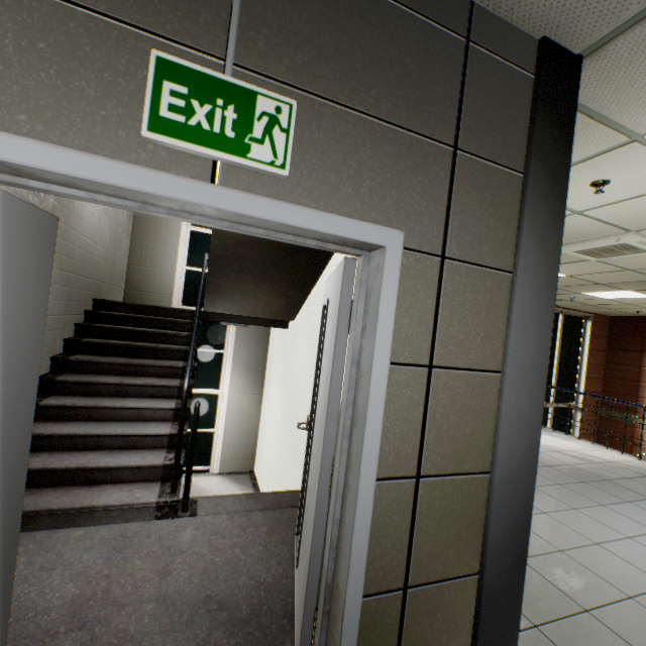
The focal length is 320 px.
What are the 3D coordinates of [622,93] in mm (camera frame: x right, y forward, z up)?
(1751, 1890, 1343)

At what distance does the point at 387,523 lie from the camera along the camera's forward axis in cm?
141

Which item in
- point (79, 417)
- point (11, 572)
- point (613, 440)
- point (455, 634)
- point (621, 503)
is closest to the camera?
point (11, 572)

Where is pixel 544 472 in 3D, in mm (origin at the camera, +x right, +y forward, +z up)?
(3199, 4664, -2164)

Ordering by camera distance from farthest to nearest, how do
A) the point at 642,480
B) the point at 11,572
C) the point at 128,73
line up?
the point at 642,480
the point at 11,572
the point at 128,73

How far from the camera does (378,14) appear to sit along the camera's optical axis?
1.32 m

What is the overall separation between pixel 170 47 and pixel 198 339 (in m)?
4.00

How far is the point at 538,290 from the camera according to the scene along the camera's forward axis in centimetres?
164

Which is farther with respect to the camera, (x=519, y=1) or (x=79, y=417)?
(x=79, y=417)

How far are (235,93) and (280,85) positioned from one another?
0.19 meters

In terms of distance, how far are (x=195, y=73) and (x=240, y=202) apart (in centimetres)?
42

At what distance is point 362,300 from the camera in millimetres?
1466

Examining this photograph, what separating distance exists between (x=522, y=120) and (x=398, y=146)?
761 millimetres

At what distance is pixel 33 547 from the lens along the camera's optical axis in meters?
2.21

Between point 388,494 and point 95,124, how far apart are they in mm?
1728

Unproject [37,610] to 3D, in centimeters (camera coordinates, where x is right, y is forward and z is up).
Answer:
(-157, 178, -158)

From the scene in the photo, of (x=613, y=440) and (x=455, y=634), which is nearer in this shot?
(x=455, y=634)

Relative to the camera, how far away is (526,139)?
1.62 m

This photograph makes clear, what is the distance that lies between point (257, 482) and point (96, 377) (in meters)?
4.47

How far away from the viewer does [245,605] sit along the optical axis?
196 cm

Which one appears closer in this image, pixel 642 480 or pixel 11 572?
pixel 11 572

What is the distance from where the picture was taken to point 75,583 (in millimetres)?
1967

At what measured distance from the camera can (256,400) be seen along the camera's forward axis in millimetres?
7391
